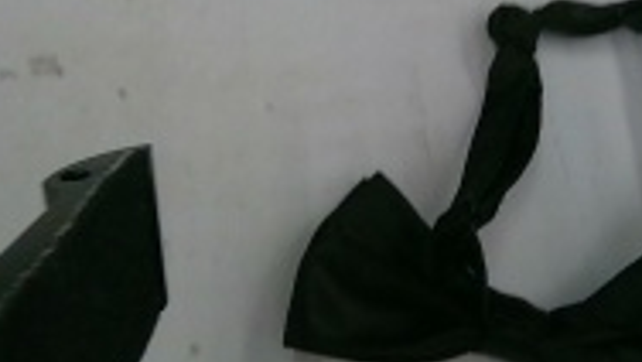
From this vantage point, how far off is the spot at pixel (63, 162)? about 0.190 meters
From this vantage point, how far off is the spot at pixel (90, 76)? about 0.198 meters
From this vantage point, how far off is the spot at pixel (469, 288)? about 0.173 meters
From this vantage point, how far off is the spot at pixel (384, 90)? about 0.206 meters
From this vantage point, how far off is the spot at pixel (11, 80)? about 0.196 meters
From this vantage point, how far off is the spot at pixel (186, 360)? about 0.177 meters
